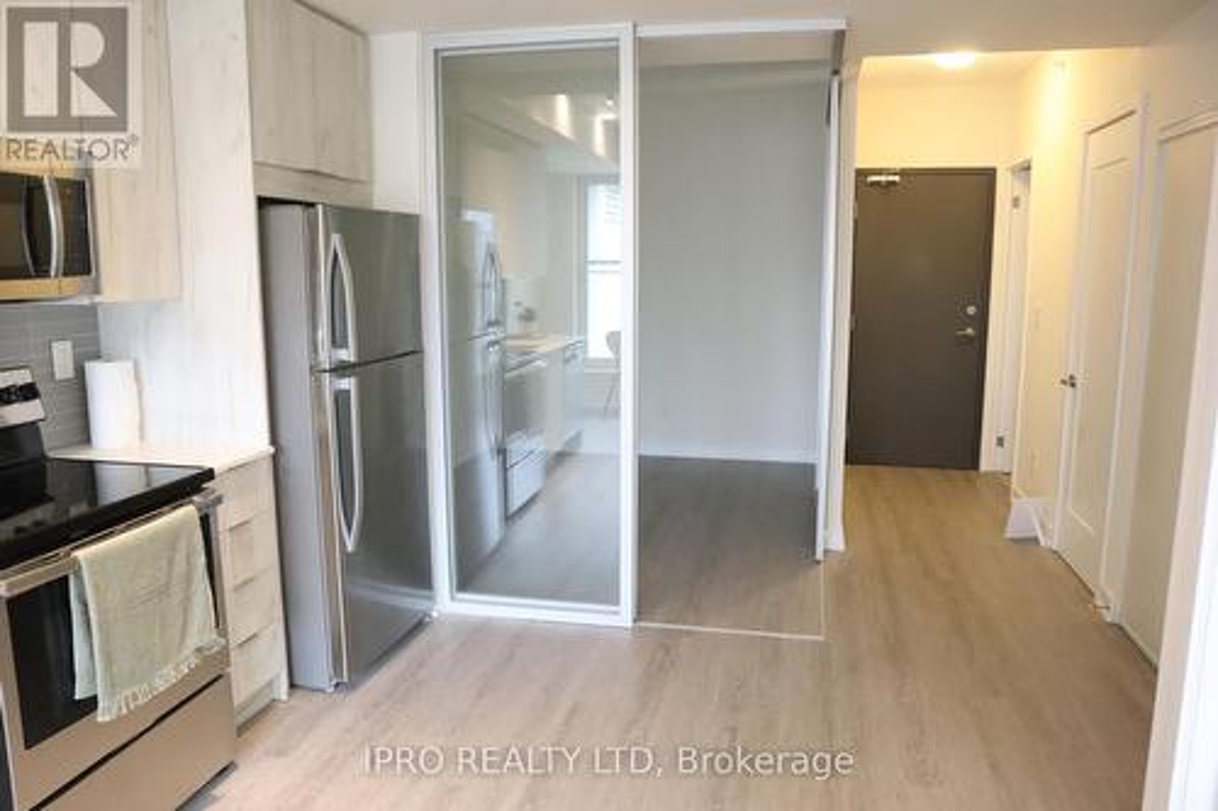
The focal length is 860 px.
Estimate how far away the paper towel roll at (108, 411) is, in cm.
285.7
